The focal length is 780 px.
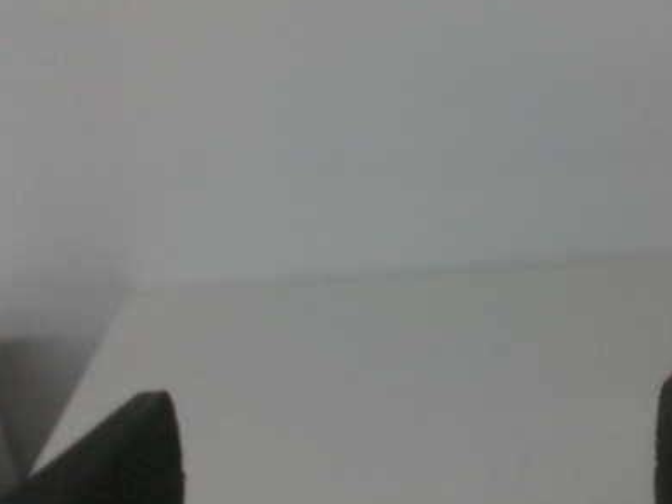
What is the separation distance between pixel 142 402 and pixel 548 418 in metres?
0.408

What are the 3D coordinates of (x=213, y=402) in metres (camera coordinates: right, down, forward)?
(-0.081, 0.101, 0.538)

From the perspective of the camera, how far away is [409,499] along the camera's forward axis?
1.411 feet

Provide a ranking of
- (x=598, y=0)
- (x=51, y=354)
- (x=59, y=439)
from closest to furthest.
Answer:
(x=59, y=439) → (x=598, y=0) → (x=51, y=354)

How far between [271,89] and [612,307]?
314 millimetres

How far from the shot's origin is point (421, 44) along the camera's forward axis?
1.955 feet

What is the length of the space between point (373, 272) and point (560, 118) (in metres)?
0.203

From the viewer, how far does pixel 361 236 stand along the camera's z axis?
663 mm

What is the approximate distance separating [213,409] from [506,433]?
0.193 meters

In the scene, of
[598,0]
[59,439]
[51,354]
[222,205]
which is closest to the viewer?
[59,439]

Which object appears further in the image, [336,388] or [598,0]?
[598,0]

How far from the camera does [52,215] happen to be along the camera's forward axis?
66.9 cm

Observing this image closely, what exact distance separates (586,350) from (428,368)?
0.112 metres

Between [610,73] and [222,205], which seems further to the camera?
[222,205]

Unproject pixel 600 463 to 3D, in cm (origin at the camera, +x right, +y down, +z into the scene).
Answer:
(15.0, 12.0, 43.6)

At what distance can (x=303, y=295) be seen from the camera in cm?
67.0

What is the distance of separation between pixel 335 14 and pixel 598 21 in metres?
0.200

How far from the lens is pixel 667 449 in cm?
11.0

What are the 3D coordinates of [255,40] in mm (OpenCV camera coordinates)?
(-61, -161, 603)

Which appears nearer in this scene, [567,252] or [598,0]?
[598,0]

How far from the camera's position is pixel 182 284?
689 millimetres

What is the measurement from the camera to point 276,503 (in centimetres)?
44.1

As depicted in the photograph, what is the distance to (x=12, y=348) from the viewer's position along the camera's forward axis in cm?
72.2
